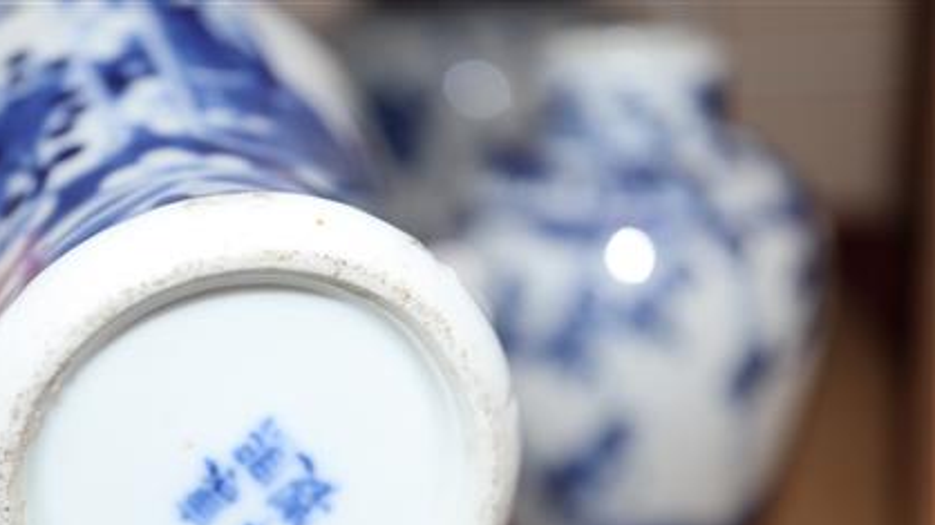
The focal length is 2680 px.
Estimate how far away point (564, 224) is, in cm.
54.9
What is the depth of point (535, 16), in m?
0.704
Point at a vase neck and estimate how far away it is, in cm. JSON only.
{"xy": [634, 92], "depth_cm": 55.9}
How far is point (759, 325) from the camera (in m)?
0.541
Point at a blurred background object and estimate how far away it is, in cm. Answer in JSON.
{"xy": [645, 385], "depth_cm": 54.2}
